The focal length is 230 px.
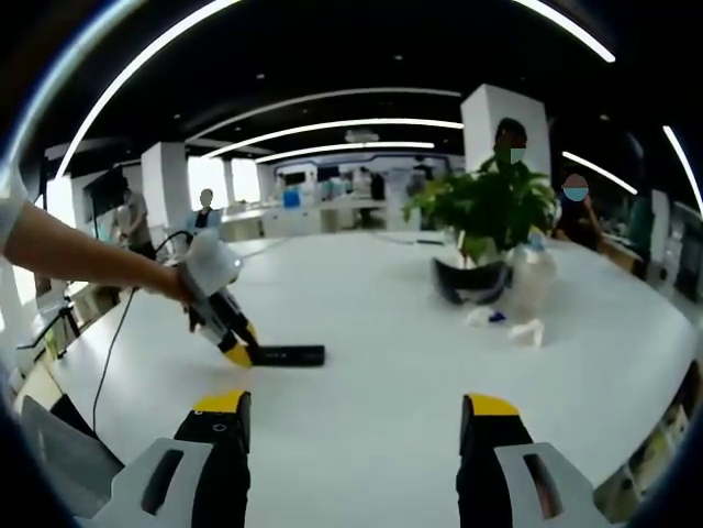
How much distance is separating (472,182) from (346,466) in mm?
544

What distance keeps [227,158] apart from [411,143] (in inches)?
165.75

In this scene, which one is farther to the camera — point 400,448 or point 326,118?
point 326,118

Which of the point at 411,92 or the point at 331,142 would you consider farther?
the point at 331,142

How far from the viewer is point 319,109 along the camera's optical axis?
3201 millimetres

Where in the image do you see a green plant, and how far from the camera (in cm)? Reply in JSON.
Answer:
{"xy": [489, 204], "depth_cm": 40.2}

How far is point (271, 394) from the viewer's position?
0.898 ft

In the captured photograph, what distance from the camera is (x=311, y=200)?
318.1cm

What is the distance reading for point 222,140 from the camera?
369.8cm

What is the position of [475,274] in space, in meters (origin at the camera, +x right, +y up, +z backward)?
(0.251, 0.017, -0.439)

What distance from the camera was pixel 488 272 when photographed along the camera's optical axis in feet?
1.409

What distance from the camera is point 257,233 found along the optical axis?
10.863ft

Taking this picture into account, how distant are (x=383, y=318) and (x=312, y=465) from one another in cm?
29.6

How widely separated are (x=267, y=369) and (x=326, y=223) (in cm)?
272.5

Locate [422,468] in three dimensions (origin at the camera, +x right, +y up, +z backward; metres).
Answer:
(0.067, -0.185, -0.170)

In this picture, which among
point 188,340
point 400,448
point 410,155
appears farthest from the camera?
point 410,155

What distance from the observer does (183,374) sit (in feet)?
0.953

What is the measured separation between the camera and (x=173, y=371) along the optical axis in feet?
0.964

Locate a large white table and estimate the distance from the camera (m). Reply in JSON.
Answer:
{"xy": [417, 319], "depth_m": 0.420}
